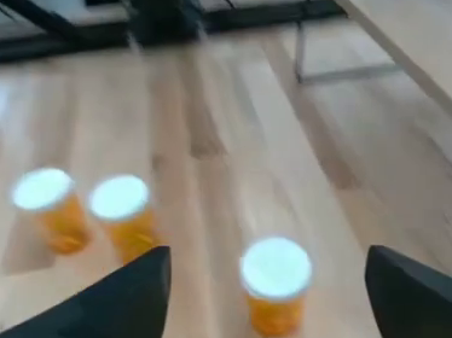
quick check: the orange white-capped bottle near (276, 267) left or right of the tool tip right
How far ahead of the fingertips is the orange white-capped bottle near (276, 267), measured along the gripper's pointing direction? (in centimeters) 12.4
